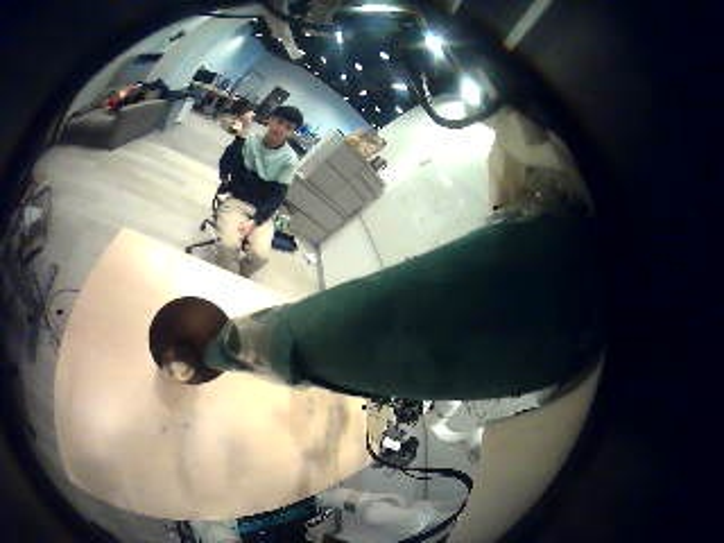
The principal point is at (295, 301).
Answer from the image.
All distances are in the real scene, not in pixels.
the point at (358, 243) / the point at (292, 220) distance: 0.95 metres
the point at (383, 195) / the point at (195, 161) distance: 2.55 metres
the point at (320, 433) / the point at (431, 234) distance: 1.65 metres
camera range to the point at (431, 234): 1.17 metres
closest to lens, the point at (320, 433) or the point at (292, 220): The point at (320, 433)
